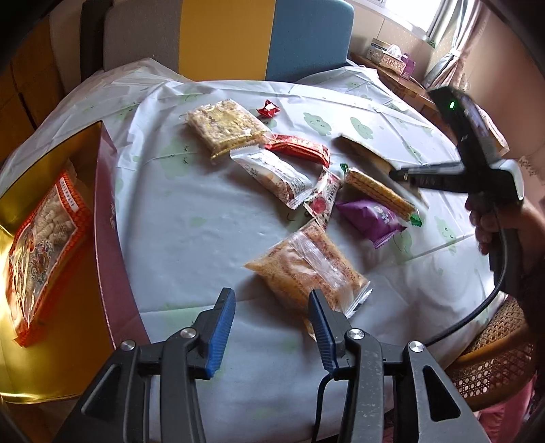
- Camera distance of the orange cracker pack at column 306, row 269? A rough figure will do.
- 146 mm, roughly.
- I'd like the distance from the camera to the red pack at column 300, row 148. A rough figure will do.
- It's 227 mm away.
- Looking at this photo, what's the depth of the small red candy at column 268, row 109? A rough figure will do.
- Maybe 265 mm.
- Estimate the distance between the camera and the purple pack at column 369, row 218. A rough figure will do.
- The depth is 187 mm.
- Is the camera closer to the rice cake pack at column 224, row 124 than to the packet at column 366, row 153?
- yep
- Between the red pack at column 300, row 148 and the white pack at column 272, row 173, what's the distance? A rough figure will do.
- Around 63 mm, point to point.
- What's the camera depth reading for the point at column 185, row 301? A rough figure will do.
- Estimated at 142 mm.
